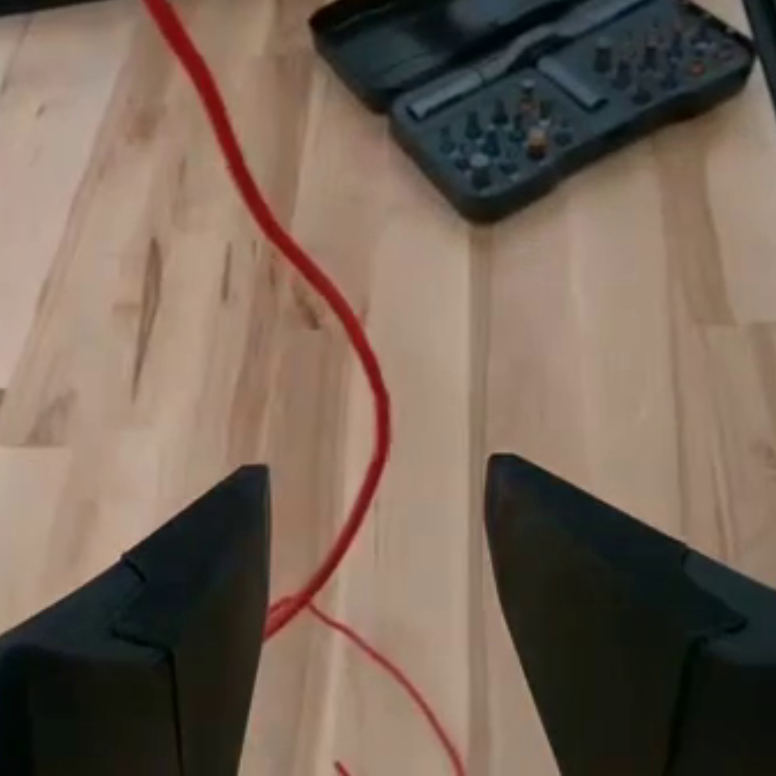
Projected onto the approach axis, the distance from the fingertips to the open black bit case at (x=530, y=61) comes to 30.9 cm.
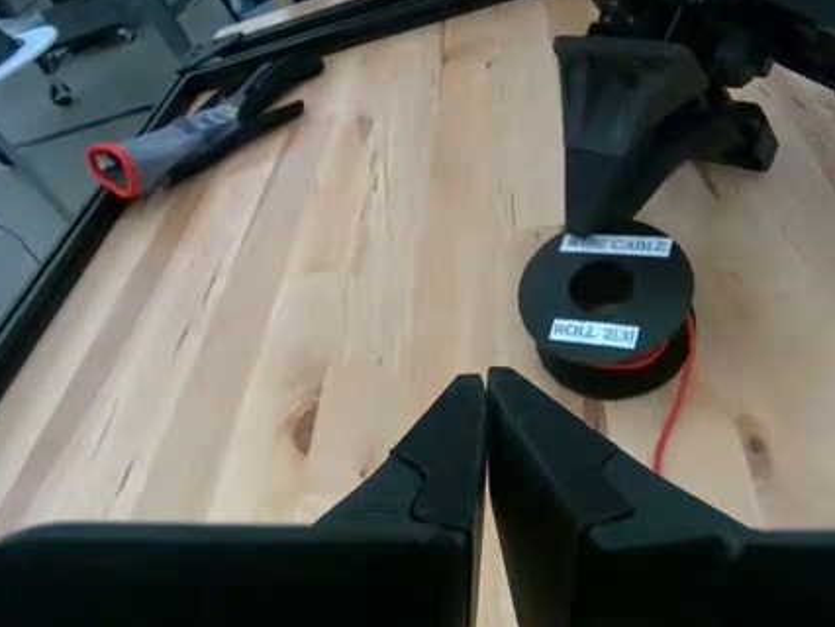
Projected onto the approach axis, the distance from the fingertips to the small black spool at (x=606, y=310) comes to 13.5 cm.
